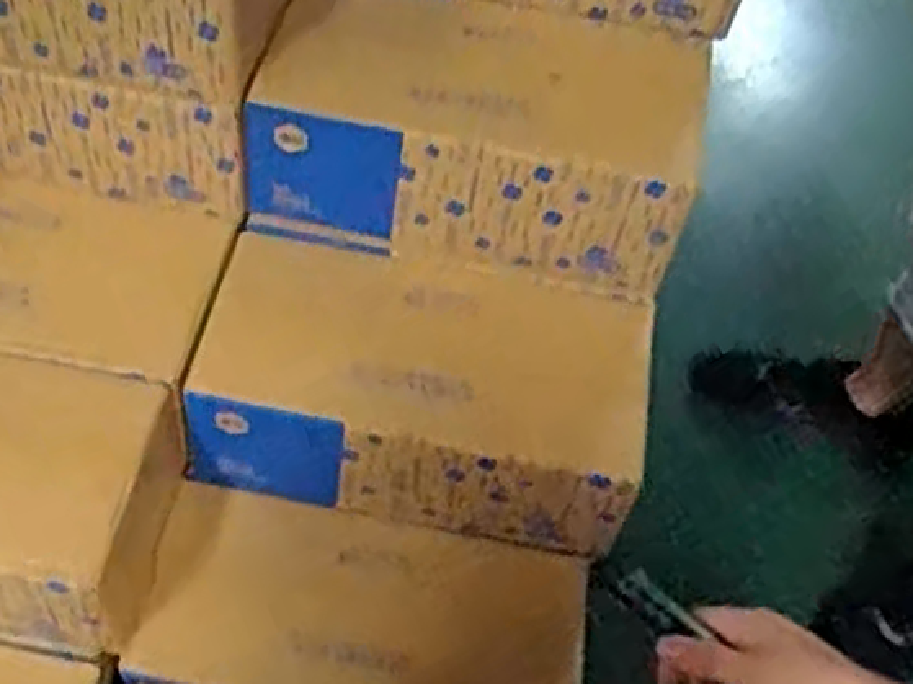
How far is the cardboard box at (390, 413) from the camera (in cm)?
86.6
